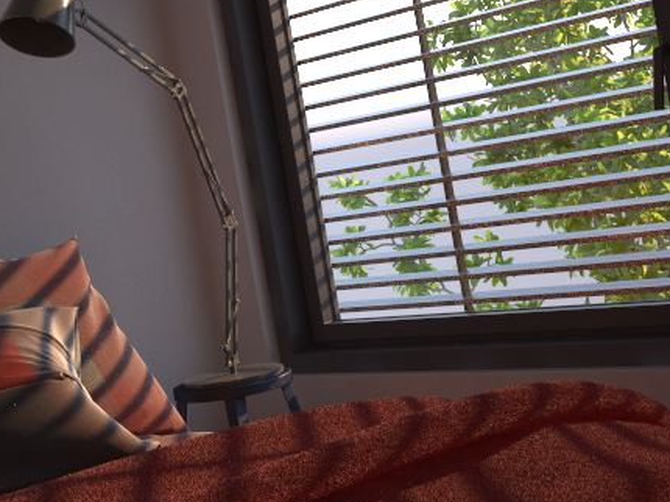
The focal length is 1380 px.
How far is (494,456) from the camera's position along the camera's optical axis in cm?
211

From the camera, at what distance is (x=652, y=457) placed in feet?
6.81

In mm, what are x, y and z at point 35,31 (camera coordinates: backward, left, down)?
(-3392, 749, -546)

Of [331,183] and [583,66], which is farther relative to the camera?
[331,183]

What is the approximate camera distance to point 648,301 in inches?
138

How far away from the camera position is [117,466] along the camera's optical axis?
2.03 m

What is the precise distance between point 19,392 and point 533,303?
163 cm

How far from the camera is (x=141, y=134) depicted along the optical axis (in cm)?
418

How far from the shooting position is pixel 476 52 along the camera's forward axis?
3737 millimetres

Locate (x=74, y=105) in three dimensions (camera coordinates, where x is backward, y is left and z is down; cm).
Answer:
(-401, 77, -43)

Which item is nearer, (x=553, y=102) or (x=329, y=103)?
(x=553, y=102)

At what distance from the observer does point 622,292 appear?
3.55 metres

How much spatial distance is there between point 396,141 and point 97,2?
999mm

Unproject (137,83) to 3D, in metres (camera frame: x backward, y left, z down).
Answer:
(-4.19, 0.61, -0.51)

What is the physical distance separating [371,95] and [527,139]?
550mm

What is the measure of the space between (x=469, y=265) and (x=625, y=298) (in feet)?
1.61

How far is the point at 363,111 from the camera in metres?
4.04

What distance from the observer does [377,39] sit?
396 cm

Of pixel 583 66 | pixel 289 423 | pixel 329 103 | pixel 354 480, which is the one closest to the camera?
pixel 354 480

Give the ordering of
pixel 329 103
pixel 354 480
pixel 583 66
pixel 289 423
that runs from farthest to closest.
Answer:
1. pixel 329 103
2. pixel 583 66
3. pixel 289 423
4. pixel 354 480

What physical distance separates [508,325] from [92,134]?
1.34 meters

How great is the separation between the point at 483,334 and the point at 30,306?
1337 mm

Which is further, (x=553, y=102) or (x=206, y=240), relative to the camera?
(x=206, y=240)
